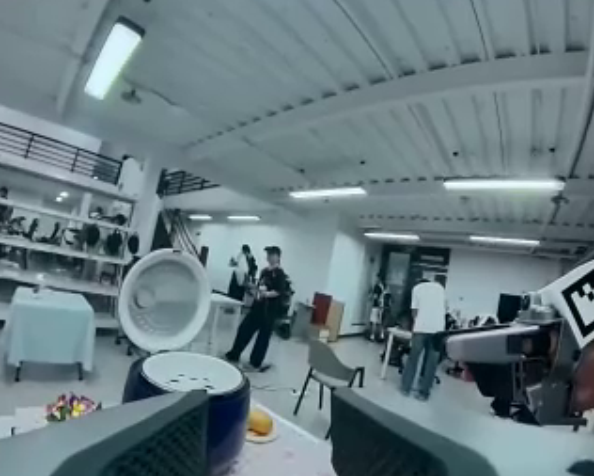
Question: Which is nearer in depth, the cooker @ (226, 424) or the point at (224, 44)? Use a full sentence.
Answer: Comparing how far the cooker @ (226, 424) and the point at (224, 44) are from the camera, the nearer is the cooker @ (226, 424).

Question: Work out how far the point at (149, 206) is from the cooker @ (226, 424). Round it. Use a full sentence.
Answer: The real-world distance between the point at (149, 206) and the cooker @ (226, 424) is approximately 4.0 meters.

Question: If you measured from the camera, would the point at (367, 288) or the point at (106, 74) be closer? Use a full sentence.
Answer: Looking at the point at (367, 288) and the point at (106, 74), what sits nearer the lens is the point at (106, 74).

Question: Work out how far the point at (320, 309) is from the camera's viewpoint. Round it. Use a full sentence.
Answer: From the lens, the point at (320, 309) is about 5.4 meters away.

Question: How far back from the lens is the point at (211, 68)? Round it. Use a full sentence.
Answer: The picture puts the point at (211, 68) at a depth of 2.3 meters.

Question: Find the distance between the point at (224, 44) and the point at (211, 68). Round it. Use a full sentence.
Answer: The point at (224, 44) and the point at (211, 68) are 0.4 meters apart.

Question: Tell me the distance between the camera and the point at (2, 290). Round it. Use a full sentence.
Answer: Along the camera's viewing axis, the point at (2, 290) is 2.5 meters out.

Question: please estimate depth for the point at (149, 206)
Round it. Use a full sentence.
Answer: In camera coordinates, the point at (149, 206) has a depth of 3.8 meters.

